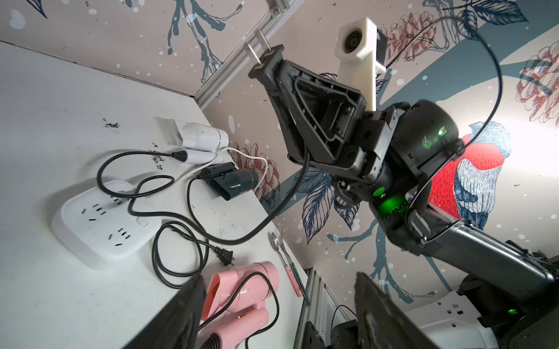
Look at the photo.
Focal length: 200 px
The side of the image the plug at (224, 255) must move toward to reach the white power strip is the left.
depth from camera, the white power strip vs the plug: closer
